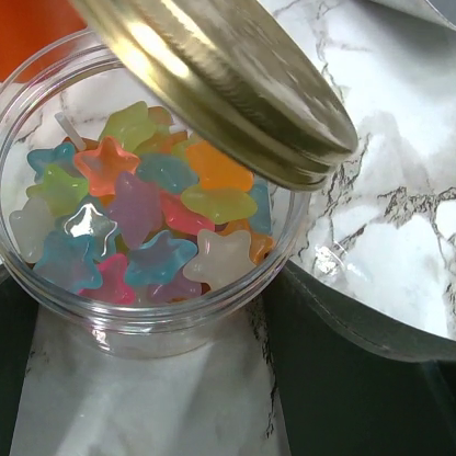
**Report the depth value at the gold lid at (179, 21). Roughly is fine. Don't use digits.**
six centimetres

